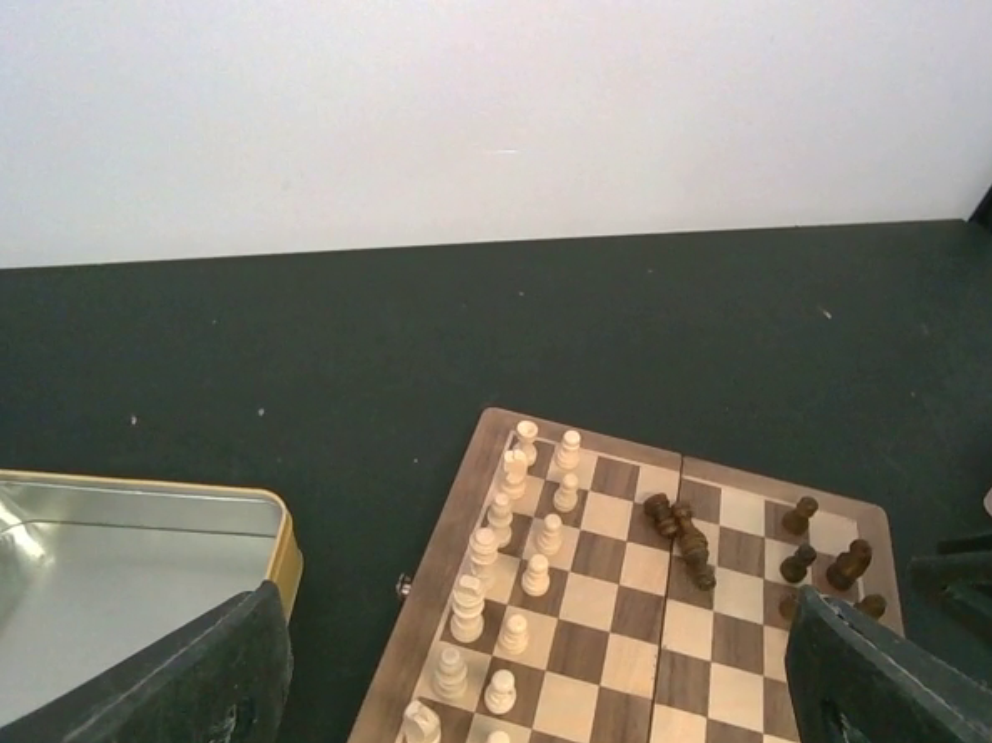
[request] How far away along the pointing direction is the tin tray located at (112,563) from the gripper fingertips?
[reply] 23.2cm
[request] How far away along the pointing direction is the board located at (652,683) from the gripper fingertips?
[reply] 17.9cm
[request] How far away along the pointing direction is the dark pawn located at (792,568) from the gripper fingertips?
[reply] 24.3cm
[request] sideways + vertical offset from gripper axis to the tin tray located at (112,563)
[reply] left by 25.7cm and down by 18.1cm
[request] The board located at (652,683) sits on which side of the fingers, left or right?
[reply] right
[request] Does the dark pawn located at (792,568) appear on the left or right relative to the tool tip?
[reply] right
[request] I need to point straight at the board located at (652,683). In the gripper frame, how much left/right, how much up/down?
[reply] right by 5.8cm and down by 21.4cm
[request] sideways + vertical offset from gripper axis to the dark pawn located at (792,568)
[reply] right by 15.0cm and down by 18.8cm
